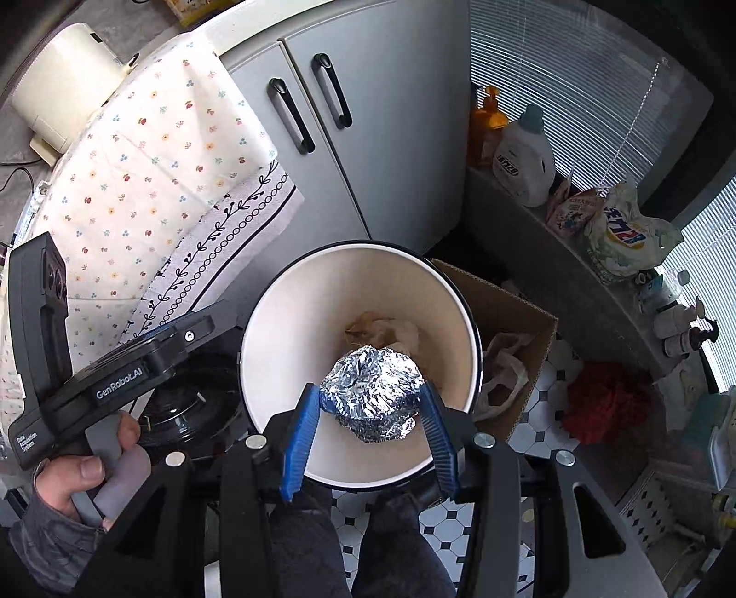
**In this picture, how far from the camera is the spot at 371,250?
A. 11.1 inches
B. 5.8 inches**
A.

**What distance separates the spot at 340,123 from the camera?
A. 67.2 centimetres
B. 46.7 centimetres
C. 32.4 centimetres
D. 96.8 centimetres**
C.

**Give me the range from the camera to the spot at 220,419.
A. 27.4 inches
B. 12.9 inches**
A.

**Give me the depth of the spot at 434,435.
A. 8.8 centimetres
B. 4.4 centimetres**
A.

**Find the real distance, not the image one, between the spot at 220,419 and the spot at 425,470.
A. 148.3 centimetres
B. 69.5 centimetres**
B.

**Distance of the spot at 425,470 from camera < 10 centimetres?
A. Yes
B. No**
B.

